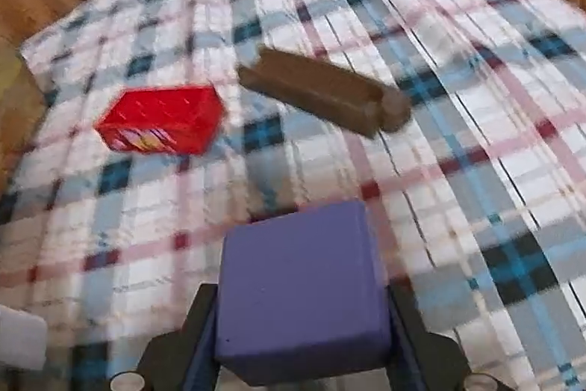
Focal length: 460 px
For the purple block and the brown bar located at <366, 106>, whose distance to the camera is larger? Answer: The brown bar.
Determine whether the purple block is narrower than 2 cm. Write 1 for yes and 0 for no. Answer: 0
